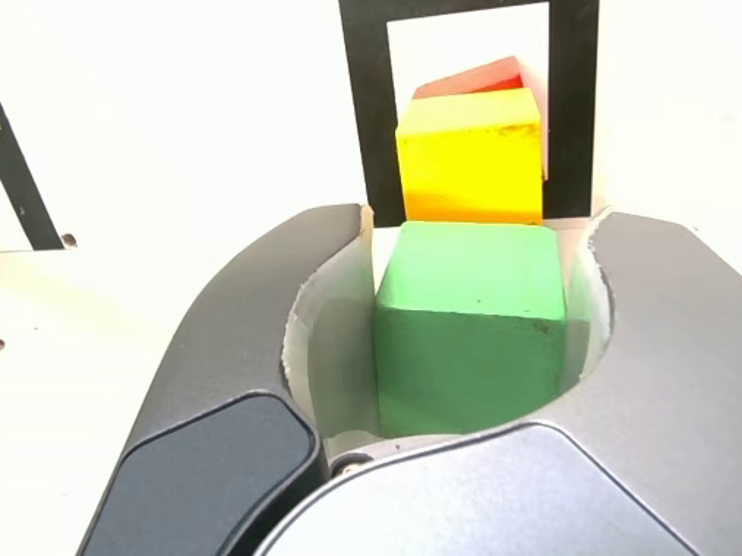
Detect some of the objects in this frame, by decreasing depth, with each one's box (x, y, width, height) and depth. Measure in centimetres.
1. red cube: [413, 57, 111, 42], 20.1 cm
2. yellow cube: [397, 88, 146, 136], 16.3 cm

